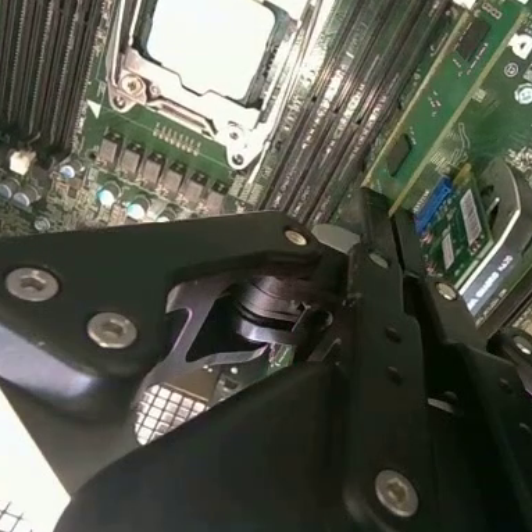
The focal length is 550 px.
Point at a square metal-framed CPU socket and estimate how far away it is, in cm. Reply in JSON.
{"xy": [225, 6], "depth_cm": 20.5}
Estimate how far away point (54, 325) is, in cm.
7.0
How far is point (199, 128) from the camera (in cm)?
23.6
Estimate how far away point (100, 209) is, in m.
0.269
